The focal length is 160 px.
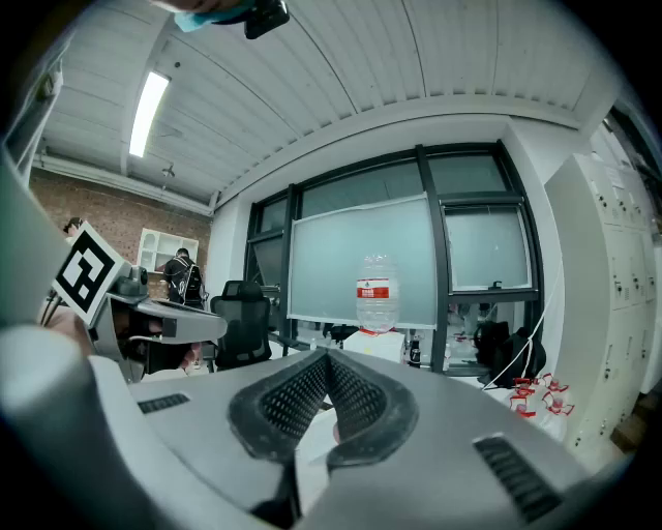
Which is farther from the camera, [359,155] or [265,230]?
[265,230]

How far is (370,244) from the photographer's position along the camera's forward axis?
1465mm

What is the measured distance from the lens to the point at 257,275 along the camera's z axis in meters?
2.195

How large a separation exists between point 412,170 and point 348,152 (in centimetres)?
71.1

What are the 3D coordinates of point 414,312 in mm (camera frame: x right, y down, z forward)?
(708, 381, 1225)

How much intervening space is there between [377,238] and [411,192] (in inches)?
23.49

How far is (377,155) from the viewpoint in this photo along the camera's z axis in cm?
149.4

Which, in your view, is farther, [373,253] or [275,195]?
[275,195]

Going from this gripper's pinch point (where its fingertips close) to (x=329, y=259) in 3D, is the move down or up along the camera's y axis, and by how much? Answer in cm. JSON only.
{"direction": "up", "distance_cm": 14.2}

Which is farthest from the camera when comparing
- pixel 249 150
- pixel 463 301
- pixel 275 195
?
pixel 275 195

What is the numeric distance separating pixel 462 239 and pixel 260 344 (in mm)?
1939

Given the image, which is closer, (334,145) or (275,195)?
(334,145)

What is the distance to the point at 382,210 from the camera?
57.17 inches

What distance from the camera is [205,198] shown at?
95.64 inches

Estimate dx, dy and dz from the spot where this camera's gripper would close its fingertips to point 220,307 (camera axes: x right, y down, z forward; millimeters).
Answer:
(-851, 259, 937)

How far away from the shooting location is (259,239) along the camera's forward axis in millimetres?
2185

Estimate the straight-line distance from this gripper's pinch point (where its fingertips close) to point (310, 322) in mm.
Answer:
1772

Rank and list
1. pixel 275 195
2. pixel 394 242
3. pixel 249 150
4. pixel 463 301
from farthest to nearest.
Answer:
pixel 275 195 → pixel 249 150 → pixel 394 242 → pixel 463 301

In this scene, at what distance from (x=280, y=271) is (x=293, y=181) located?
1.237 meters

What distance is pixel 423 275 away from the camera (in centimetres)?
121.6

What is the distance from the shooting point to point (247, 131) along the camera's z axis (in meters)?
1.329

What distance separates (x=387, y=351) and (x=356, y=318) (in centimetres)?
79.6

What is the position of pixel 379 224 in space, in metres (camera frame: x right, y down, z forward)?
(0.459, -0.422, 1.449)

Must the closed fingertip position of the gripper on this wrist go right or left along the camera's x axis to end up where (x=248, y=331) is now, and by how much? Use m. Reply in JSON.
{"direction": "left", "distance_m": 0.679}

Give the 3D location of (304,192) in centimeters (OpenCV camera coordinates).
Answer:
(-37.2, -104.0, 200.8)

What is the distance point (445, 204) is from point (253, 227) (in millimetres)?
2560

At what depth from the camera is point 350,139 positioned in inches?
52.08
